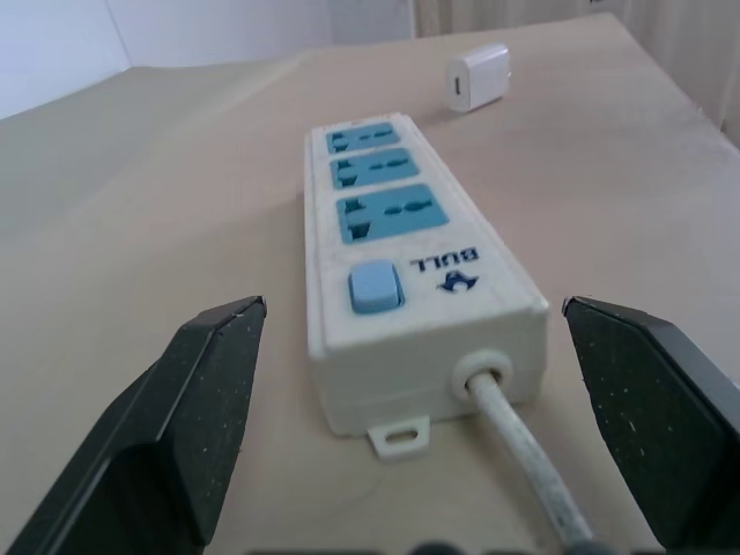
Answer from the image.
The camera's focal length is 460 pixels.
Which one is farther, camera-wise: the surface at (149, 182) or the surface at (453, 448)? surface at (149, 182)
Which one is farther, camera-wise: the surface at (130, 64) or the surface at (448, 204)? surface at (130, 64)
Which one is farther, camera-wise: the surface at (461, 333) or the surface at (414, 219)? surface at (414, 219)
